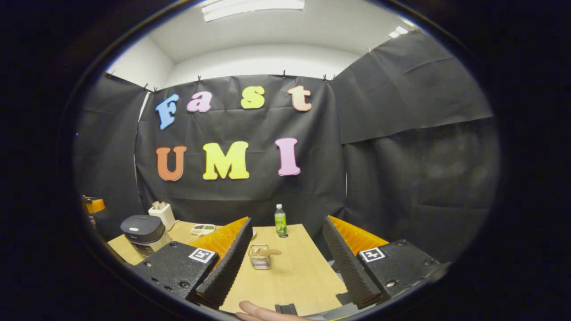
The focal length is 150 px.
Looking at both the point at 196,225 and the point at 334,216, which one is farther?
the point at 334,216

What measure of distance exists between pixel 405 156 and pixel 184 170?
1427 mm

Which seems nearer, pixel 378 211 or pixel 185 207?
pixel 378 211

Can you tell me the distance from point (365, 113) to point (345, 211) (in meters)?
0.85

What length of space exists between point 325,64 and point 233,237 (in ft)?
6.04

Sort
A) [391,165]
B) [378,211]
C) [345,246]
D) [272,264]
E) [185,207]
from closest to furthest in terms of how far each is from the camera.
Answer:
[345,246] < [272,264] < [391,165] < [378,211] < [185,207]

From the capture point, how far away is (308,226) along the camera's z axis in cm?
100.8

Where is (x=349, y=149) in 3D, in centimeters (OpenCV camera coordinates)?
(47.1, -11.6, 99.0)

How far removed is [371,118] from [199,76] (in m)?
1.45

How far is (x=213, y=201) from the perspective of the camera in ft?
2.99

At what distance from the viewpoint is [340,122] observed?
3.443 ft

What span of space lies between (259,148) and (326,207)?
2.320 ft

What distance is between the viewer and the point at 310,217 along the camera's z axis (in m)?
1.02

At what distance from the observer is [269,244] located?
622 mm

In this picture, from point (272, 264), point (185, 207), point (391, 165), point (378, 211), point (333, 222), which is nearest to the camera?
point (333, 222)

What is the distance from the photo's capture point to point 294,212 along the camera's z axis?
3.311 ft

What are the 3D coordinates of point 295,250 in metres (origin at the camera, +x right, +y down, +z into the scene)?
(0.050, 0.461, 0.560)

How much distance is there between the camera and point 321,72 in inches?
45.19

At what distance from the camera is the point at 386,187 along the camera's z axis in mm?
693

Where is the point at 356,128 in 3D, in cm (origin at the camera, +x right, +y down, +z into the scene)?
(49.6, -27.5, 89.1)

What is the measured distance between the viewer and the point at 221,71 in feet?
3.19

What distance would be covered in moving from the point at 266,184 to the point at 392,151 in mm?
841

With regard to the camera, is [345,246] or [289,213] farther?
[289,213]
